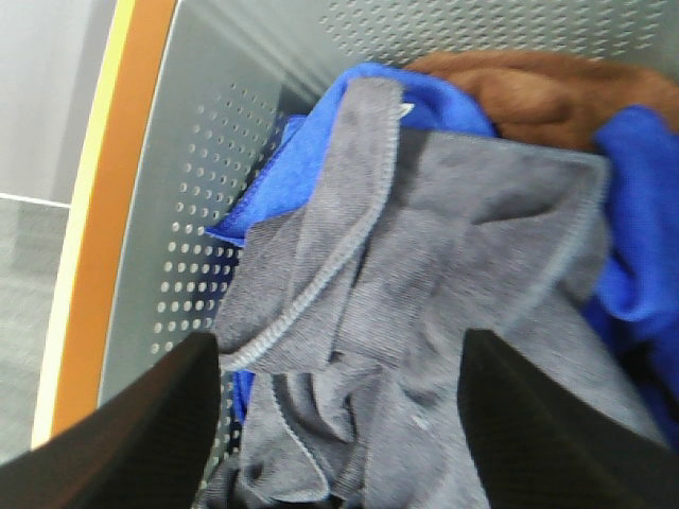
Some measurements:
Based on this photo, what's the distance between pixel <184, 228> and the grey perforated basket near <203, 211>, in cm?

Around 1.9 centimetres.

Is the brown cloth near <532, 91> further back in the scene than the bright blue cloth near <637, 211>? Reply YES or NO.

YES.

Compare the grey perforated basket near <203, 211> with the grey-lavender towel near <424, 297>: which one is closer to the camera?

The grey-lavender towel.

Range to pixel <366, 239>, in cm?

Around 25.1 centimetres.

